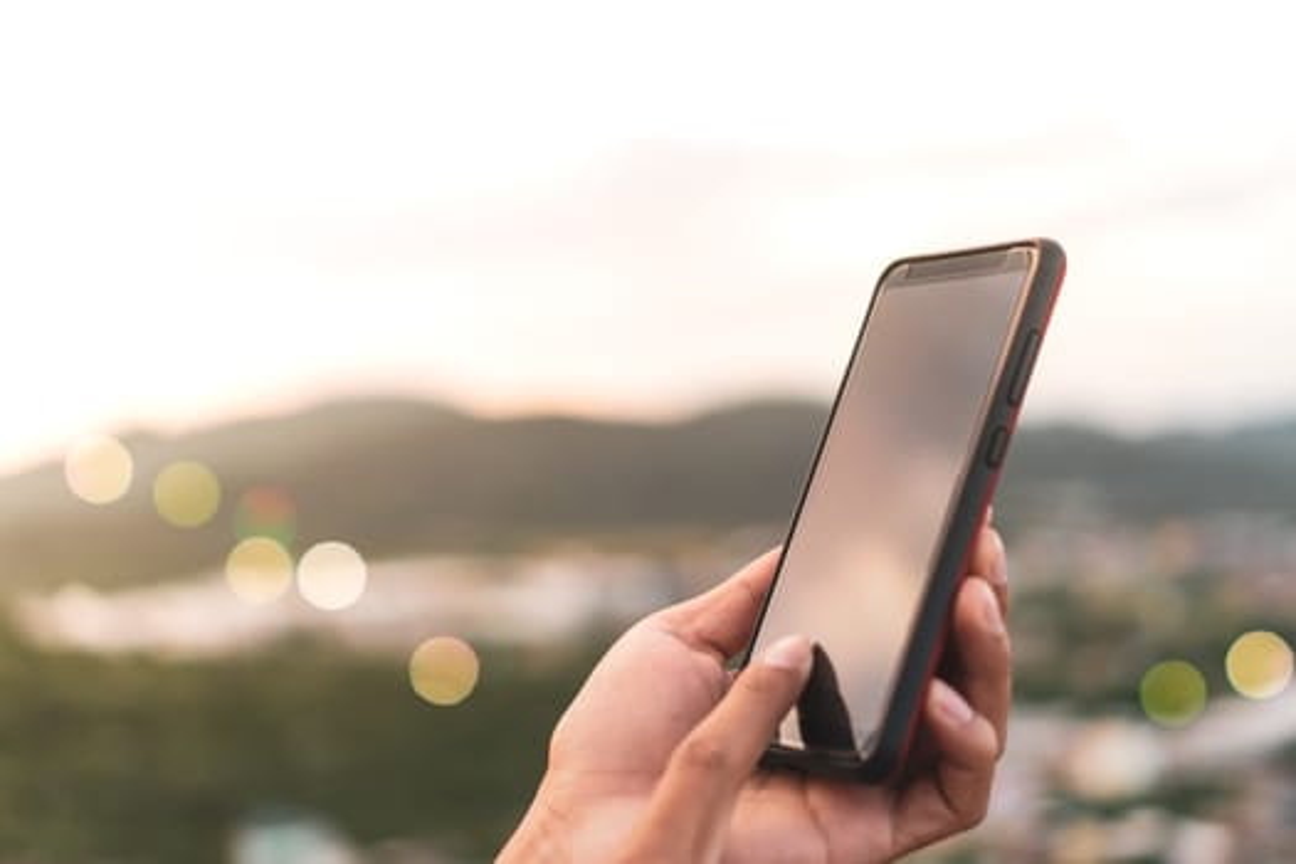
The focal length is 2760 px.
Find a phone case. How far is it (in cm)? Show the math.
Location: (956, 527)
Endpoints: (857, 778), (1035, 240)
Size in the image = sqrt((1035 - 857)^2 + (778 - 240)^2) = 567 px
True size: about 15.2 cm
Distance from the camera = focal length * true size / size in the image = 2760 * 15.2 / 567 = 74.0 cm
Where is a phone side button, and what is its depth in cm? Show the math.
Location: (1023, 369)
Endpoints: (1013, 406), (1035, 332)
Size in the image = sqrt((1035 - 1013)^2 + (406 - 332)^2) = 77 px
True size: about 2.1 cm
Distance from the camera = focal length * true size / size in the image = 2760 * 2.1 / 77 = 75.3 cm
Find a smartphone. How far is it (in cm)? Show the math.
Location: (902, 497)
Endpoints: (813, 768), (981, 250)
Size in the image = sqrt((981 - 813)^2 + (768 - 250)^2) = 545 px
True size: about 15.1 cm
Distance from the camera = focal length * true size / size in the image = 2760 * 15.1 / 545 = 76.5 cm
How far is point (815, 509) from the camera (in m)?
0.820
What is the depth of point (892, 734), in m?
0.738
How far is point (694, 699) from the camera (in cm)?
83.9
